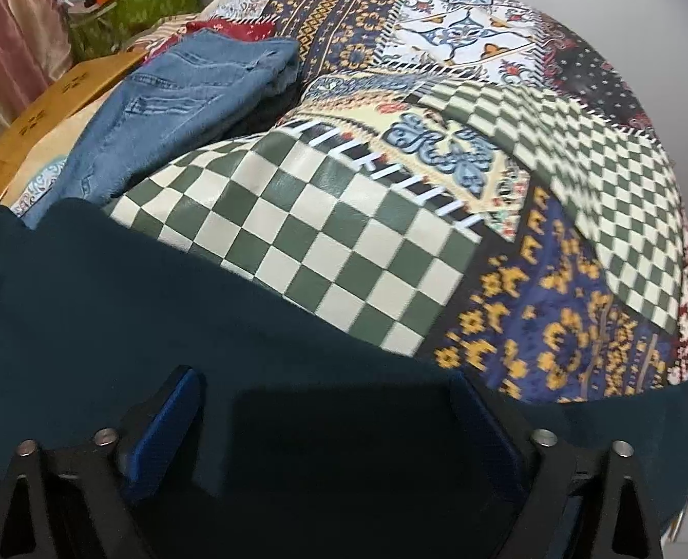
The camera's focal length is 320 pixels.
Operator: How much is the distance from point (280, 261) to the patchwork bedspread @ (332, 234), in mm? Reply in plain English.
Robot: The vector from point (280, 261) to the patchwork bedspread @ (332, 234) has a length of 23 millimeters.
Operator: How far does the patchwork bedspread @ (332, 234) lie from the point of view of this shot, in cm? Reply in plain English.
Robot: Relative to the camera, the patchwork bedspread @ (332, 234) sits at a depth of 12.3 centimeters.
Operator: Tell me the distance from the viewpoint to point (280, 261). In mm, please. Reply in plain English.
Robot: Relative to the camera, point (280, 261) sits at a depth of 124 millimeters.
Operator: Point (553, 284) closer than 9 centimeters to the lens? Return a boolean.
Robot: False
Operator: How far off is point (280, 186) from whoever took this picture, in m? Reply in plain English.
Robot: Looking through the camera, point (280, 186) is about 0.124 meters away.
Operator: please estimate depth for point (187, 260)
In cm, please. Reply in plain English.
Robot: Point (187, 260) sits 11.5 centimeters from the camera.
